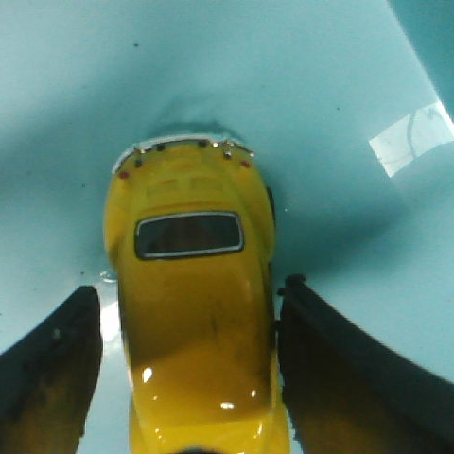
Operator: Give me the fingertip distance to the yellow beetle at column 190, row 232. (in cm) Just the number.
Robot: 2.8
